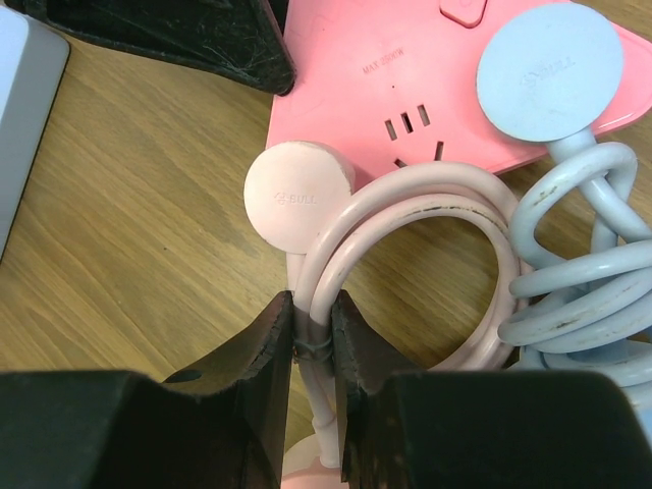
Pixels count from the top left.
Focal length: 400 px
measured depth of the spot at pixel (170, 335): 230 mm.
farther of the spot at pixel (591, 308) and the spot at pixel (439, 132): The spot at pixel (439, 132).
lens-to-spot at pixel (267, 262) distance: 208 mm.
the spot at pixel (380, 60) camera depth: 144 mm.
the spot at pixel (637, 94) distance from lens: 126 mm.
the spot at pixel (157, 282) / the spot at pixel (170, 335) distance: 31 mm.
